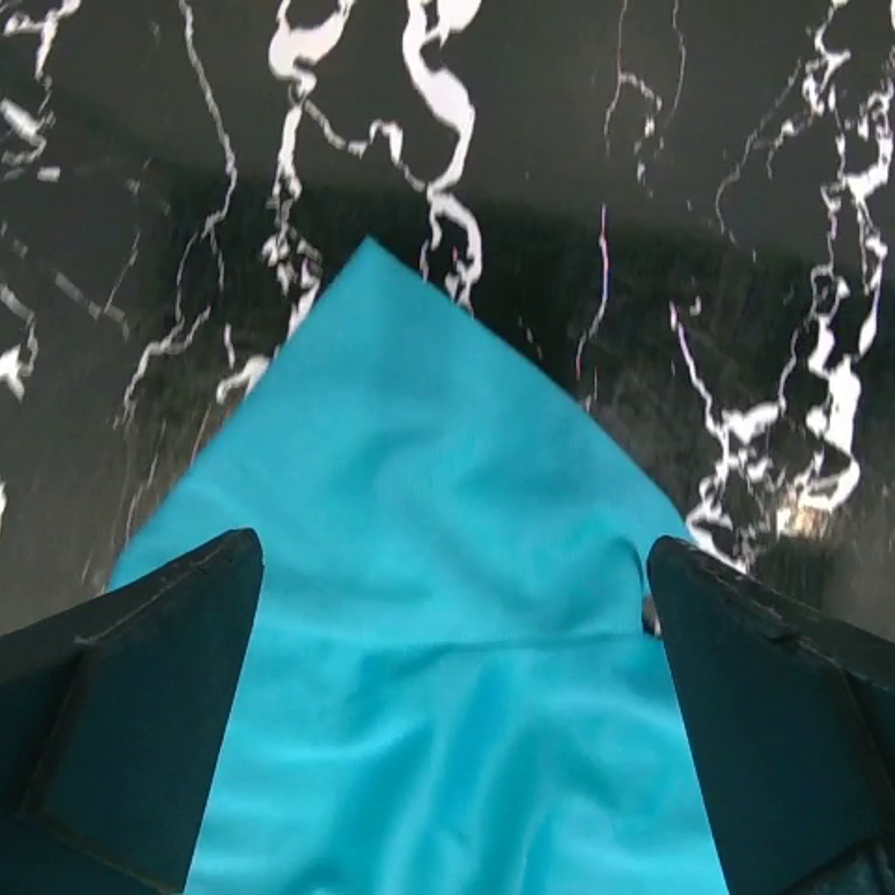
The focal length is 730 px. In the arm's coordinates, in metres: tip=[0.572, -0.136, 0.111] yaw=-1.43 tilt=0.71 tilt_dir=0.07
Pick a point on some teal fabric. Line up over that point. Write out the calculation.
Teal fabric: pixel (455, 722)
Going straight down, the gripper lands at: (442, 469)
Error right in the image: about 0.005 m
Error up in the image: about -0.088 m
Image right, in the arm's axes = (cos(yaw), sin(yaw)) = (cos(-1.43), sin(-1.43)) = (0.140, -0.990)
Image up, in the arm's axes = (-sin(yaw), cos(yaw)) = (0.990, 0.140)
Move = error right * image right + error up * image up = 0.005 * (0.140, -0.990) + (-0.088) * (0.990, 0.140) = (-0.086, -0.017) m
Target = tip + move = (0.572, -0.136) + (-0.086, -0.017) = (0.486, -0.153) m
Length of the move = sqrt((-0.086)^2 + (-0.017)^2) = 0.088 m
Lined up before moving (within 0.02 m)? 0.088 >= 0.02, so no
